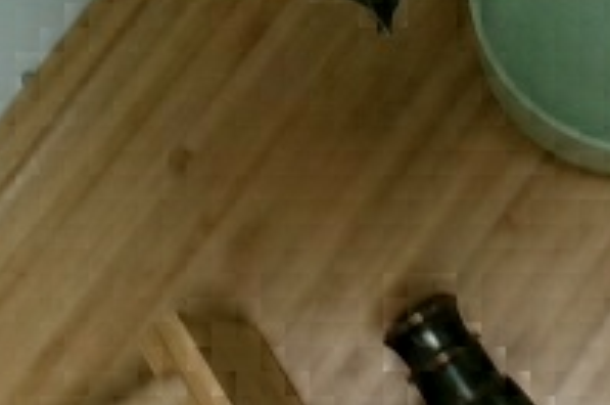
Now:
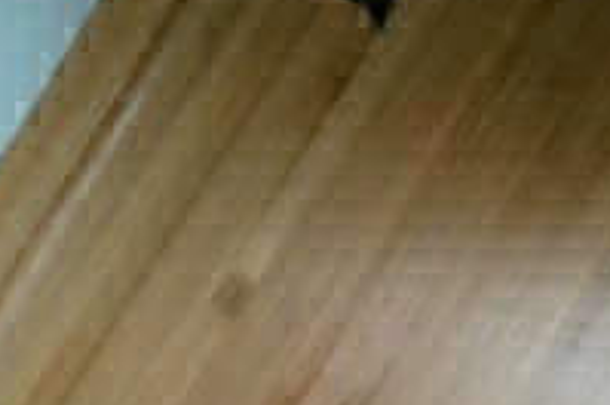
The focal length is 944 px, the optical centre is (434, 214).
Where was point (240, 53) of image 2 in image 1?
[195, 17]
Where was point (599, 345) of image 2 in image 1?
[395, 201]
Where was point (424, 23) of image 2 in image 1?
[308, 9]
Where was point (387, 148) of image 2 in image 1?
[280, 80]
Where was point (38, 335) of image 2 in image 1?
[54, 177]
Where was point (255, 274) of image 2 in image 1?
[194, 148]
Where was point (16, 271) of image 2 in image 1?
[43, 137]
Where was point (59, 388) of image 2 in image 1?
[65, 209]
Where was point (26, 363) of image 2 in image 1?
[44, 193]
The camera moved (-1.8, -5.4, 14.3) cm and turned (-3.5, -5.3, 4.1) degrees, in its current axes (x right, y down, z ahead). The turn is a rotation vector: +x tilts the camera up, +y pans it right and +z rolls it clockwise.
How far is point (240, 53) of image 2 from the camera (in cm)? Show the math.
In image 1: (195, 17)
Lens distortion: small
Corrected for the turn = (195, 17) rotated by (3.5, 5.3, -4.1) degrees = (268, -25)
Parallax in y = -25 - 53 = -78 px
Pixels from centre = -25 - 214 = -239 px
Depth = (focal length · move down - pixels from centre · move ahead) / parallax = (944 · (-5.4) - (-239) · 14.3) / (-78) = (-5097.6 - (-3417.7)) / (-78) = -1679.9 / (-78) = 21.5 cm
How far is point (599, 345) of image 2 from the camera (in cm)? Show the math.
In image 1: (395, 201)
Lens distortion: small
Corrected for the turn = (395, 201) rotated by (3.5, 5.3, -4.1) degrees = (479, 143)
Parallax in y = 143 - 345 = -202 px
Pixels from centre = 143 - 214 = -71 px
Depth = (focal length · move down - pixels from centre · move ahead) / parallax = (944 · (-5.4) - (-71) · 14.3) / (-202) = (-5097.6 - (-1015.3)) / (-202) = -4082.3 / (-202) = 20.2 cm
